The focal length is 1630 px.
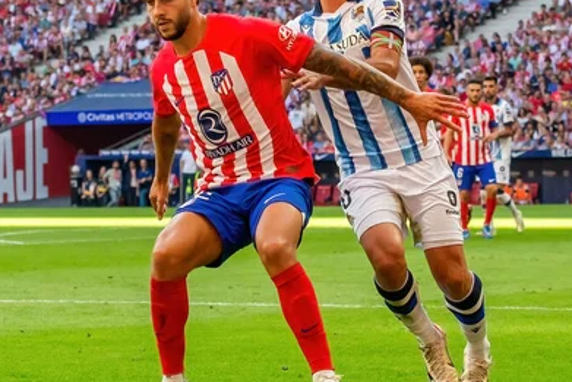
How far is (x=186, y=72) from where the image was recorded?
24.7 ft

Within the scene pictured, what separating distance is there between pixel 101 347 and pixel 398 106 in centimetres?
312

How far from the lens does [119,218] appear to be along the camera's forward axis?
1349 inches

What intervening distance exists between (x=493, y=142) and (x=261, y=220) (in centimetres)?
1787

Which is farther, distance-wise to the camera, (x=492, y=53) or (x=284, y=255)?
(x=492, y=53)

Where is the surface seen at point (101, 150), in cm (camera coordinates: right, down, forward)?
(-577, -128, 5097)

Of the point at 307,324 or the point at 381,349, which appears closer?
the point at 307,324

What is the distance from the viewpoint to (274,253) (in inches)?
284

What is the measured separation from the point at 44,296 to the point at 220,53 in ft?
24.2

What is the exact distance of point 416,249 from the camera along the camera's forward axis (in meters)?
20.4

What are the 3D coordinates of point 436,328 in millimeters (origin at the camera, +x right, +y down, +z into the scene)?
(762, 696, 8232)

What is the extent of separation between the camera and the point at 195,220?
24.6 feet

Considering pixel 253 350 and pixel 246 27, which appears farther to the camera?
pixel 253 350

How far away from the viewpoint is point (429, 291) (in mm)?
14416

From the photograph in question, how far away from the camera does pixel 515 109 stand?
43692 millimetres

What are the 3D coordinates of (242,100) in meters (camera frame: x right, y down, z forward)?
(-0.20, -0.42, 7.56)

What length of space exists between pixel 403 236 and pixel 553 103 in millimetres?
36015

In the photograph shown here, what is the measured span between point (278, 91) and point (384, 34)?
0.67 metres

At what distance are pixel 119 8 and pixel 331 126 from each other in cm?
4931

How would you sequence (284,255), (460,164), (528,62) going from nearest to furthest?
1. (284,255)
2. (460,164)
3. (528,62)

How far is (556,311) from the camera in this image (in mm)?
12336

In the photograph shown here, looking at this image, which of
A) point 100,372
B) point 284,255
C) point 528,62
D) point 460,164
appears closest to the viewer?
point 284,255

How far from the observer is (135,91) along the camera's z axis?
50.6 m
